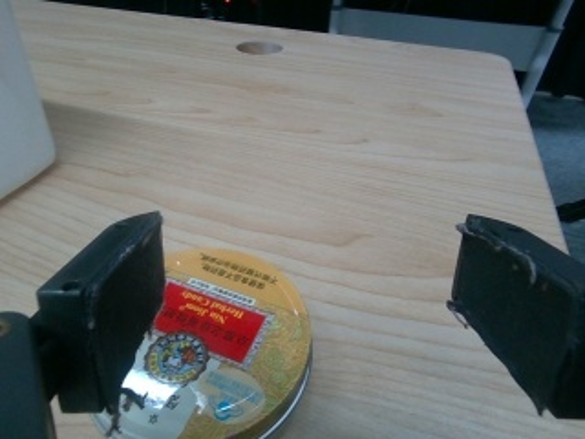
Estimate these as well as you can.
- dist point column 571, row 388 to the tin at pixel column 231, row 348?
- approx. 8.1 centimeters
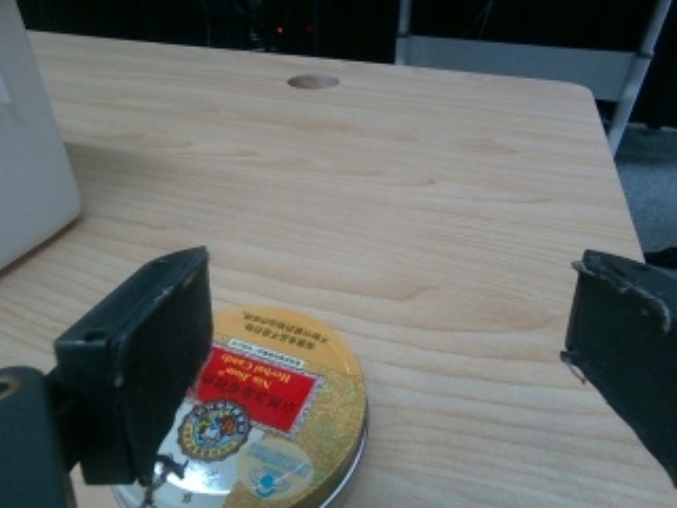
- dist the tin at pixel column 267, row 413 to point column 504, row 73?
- approx. 149.6 centimeters
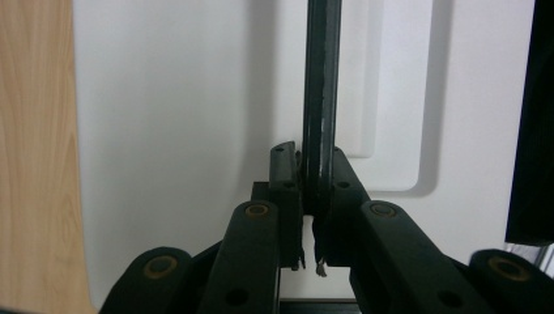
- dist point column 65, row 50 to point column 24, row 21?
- approx. 4.8 centimeters
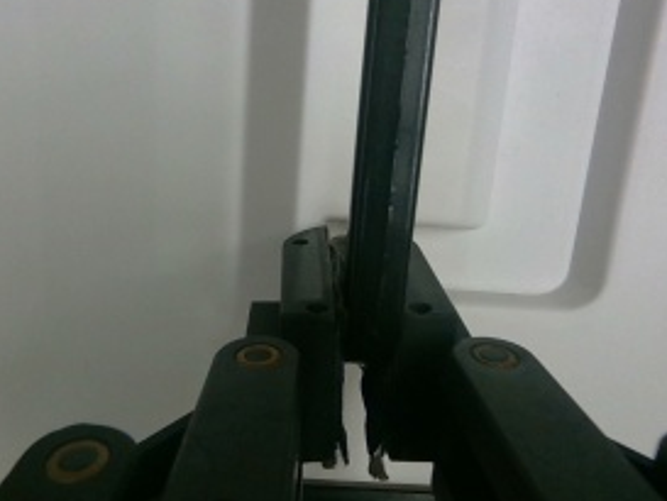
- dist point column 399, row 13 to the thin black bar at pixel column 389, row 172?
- approx. 2.2 centimeters
